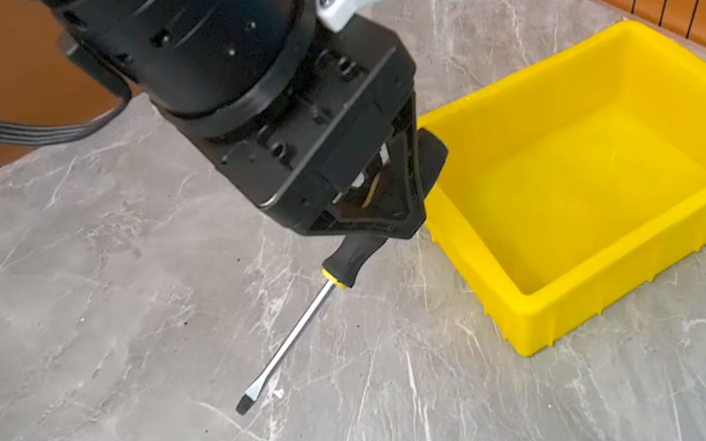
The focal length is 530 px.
Query: How far is it from the surface at (53, 224) over to the surface at (692, 172)? Answer in metres. Leave out the unit.
Result: 0.563
Query: which is nearer, the surface at (510, 52) or the surface at (641, 128)
Result: surface at (641, 128)
Query: How long would a straight line from the surface at (510, 52) to the surface at (191, 122) be? Answer in metres. Leave out the unit.
Result: 0.456
Query: What's the depth to the surface at (191, 122)? Answer in metres. Leave out the unit.
Result: 0.185
Query: Need to know the nearer one: the surface at (53, 224) or the surface at (210, 91).
Result: surface at (210, 91)
Query: Work out how far the surface at (692, 172) is from the camera's viewpoint. Answer in metres. Leave out the unit.
Result: 0.400
Query: How far does the surface at (126, 225) lie from the point of view of this shot? Answer in metres. Leave out the unit.
Result: 0.518
